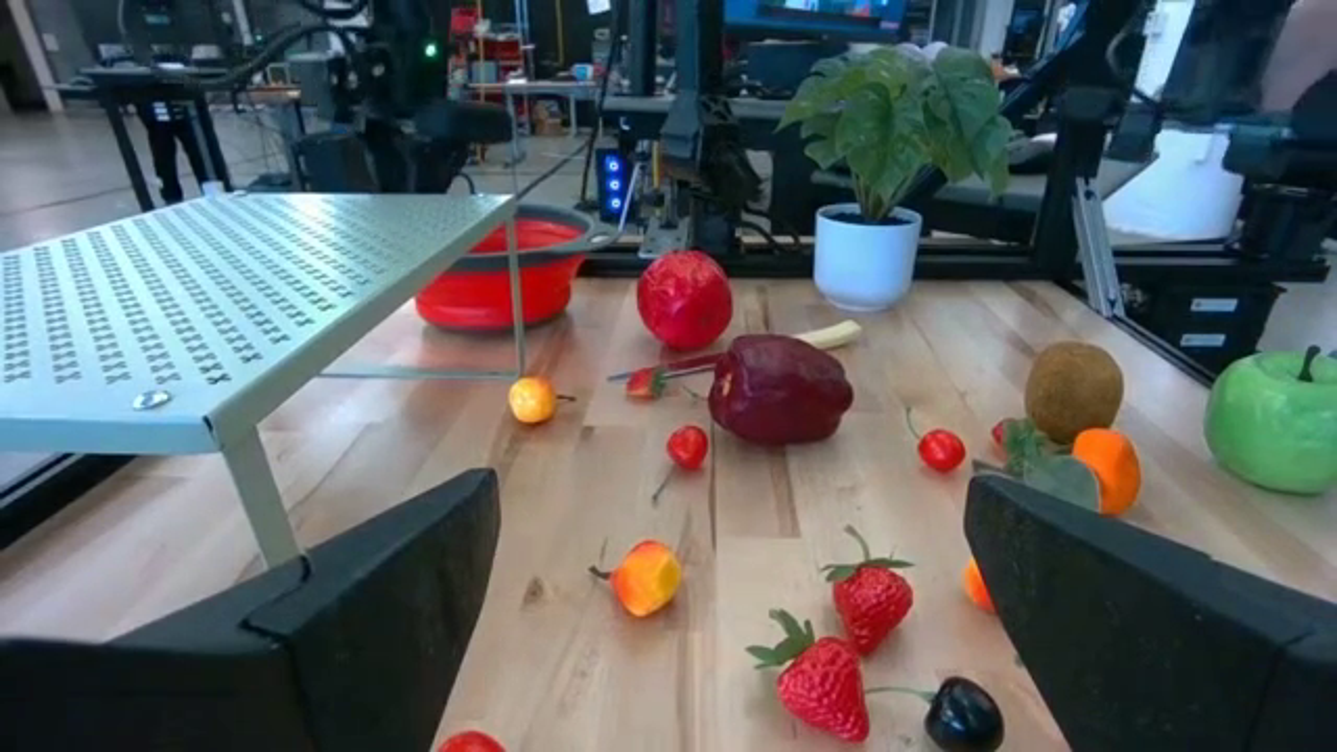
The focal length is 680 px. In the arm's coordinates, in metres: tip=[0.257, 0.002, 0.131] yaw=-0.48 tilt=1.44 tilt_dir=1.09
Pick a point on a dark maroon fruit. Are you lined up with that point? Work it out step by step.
Dark maroon fruit: at (784, 391)
Spot straight below the gripper: below the picture
Offset right in the picture ≈ 0.055 m
Offset up in the picture ≈ 0.279 m
Picture right, in the arm's axes = (cos(yaw), sin(yaw)) = (cos(-0.48), sin(-0.48)) = (0.887, -0.462)
Picture up, in the arm's axes = (-sin(yaw), cos(yaw)) = (0.462, 0.887)
Move = offset right × picture right + offset up × picture up = 0.055 × (0.887, -0.462) + 0.279 × (0.462, 0.887) = (0.178, 0.222) m
Goal = tip + move = (0.257, 0.002) + (0.178, 0.222) = (0.435, 0.224) m
Length of the move = √(0.178² + 0.222²) = 0.285 m
Lined up (within 0.02 m)? 0.285 ≥ 0.02, so no
